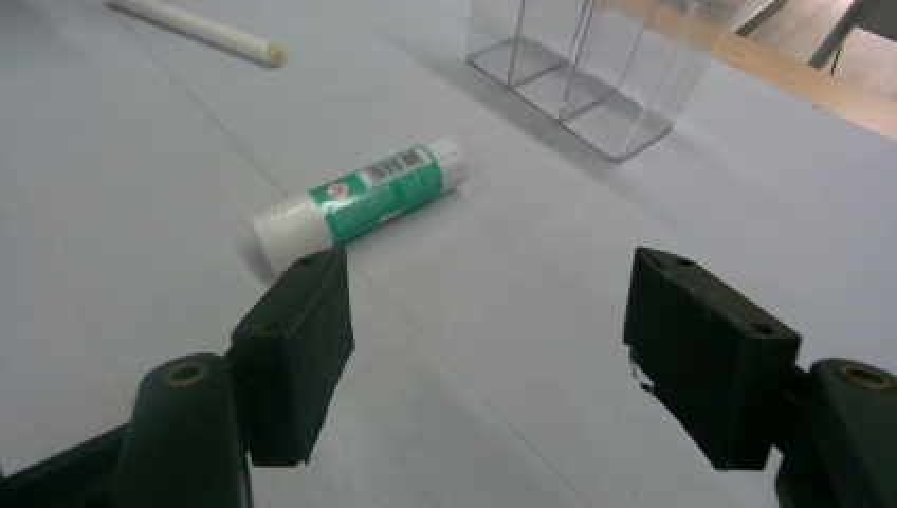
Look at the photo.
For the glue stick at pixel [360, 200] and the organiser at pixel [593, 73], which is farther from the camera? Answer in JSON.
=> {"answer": "organiser"}
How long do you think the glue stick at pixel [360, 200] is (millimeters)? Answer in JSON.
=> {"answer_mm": 98}
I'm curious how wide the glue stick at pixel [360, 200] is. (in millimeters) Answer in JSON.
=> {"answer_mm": 25}
